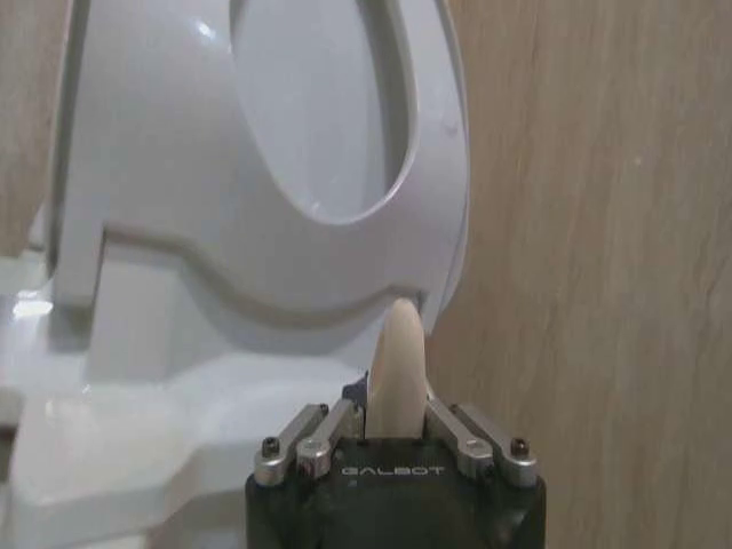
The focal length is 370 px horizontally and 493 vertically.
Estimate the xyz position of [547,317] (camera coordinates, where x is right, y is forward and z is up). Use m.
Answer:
(0.291, 0.609, -0.049)

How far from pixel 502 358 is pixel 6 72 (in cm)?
76.7

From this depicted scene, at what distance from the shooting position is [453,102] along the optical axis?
17.15 inches

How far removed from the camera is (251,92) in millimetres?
369

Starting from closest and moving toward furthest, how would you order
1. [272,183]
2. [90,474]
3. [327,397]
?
[90,474], [272,183], [327,397]

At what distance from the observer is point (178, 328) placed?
30.5 cm

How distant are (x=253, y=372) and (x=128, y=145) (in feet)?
0.568

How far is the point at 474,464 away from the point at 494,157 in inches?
27.07

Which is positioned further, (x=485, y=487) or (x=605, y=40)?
(x=605, y=40)

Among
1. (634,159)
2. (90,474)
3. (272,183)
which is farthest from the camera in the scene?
(634,159)

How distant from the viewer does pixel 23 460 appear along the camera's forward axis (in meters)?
0.228

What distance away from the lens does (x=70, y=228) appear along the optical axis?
250 mm

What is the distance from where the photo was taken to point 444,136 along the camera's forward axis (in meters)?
0.415

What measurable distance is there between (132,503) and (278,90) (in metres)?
0.303

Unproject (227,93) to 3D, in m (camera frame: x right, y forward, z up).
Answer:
(-0.109, 0.281, 0.105)

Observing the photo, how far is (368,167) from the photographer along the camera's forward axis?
0.438 meters

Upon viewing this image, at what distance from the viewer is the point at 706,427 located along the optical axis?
44.2cm

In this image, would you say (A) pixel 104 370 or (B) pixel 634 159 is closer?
(A) pixel 104 370

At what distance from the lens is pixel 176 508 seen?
0.882ft

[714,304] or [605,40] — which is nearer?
[714,304]

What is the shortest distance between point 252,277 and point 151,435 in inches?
4.67

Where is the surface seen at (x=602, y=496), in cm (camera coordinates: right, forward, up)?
(32.4, 51.5, -23.0)

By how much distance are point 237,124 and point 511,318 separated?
0.533 meters
